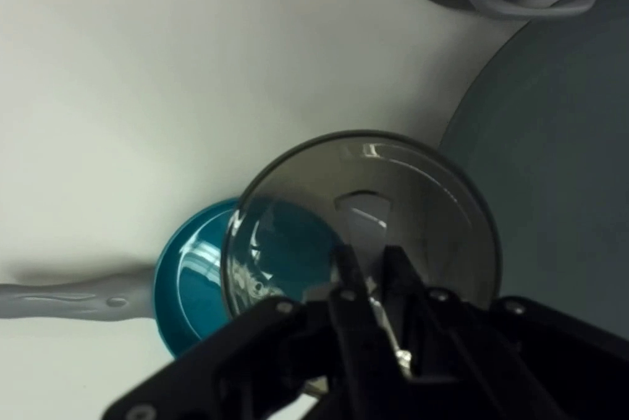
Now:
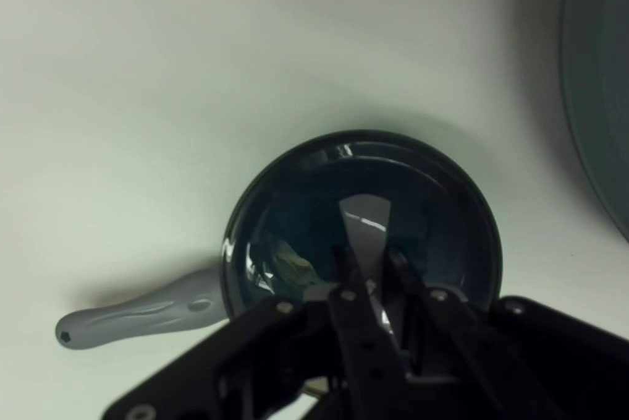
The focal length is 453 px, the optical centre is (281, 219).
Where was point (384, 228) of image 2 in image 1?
moved
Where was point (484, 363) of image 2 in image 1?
on the gripper
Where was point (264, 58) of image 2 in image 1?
[221, 113]
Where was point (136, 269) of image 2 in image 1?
[66, 257]
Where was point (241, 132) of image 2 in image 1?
[188, 166]
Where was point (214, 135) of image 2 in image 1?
[165, 162]
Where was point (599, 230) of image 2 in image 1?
hidden
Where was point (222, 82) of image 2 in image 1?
[182, 122]
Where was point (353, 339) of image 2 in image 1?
on the gripper
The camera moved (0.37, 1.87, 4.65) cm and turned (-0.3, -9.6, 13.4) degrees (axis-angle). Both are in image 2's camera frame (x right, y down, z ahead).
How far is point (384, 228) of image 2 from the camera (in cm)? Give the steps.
Match in image 1: it moved, so can't triangulate
Depth by eye ≈ 17.7 cm
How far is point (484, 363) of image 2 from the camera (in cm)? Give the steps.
Match in image 1: it moves with the camera, so can't triangulate
Depth by eye ≈ 9.2 cm
